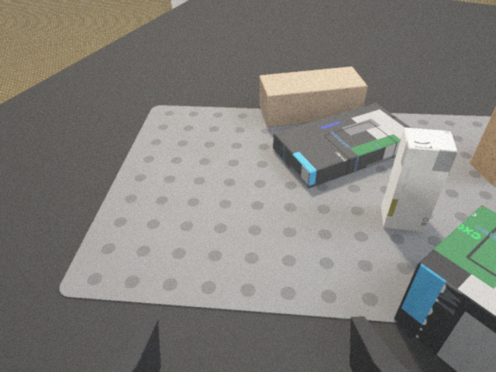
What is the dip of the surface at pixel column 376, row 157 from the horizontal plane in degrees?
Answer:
90°
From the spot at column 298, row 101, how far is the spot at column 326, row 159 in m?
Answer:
0.09 m
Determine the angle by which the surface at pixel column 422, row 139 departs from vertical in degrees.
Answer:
90°
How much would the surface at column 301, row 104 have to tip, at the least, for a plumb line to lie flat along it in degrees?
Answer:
0°
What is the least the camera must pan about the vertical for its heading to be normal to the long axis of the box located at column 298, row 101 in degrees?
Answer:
9°
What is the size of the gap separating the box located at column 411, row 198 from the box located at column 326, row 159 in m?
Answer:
0.05 m
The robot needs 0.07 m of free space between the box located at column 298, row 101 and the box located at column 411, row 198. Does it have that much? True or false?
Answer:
true
